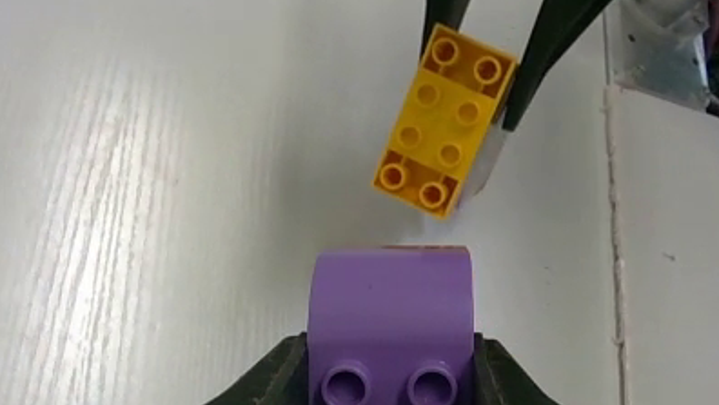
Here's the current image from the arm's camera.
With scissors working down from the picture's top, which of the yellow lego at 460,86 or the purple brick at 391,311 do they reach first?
the yellow lego
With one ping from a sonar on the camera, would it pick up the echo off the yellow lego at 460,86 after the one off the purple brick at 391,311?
yes
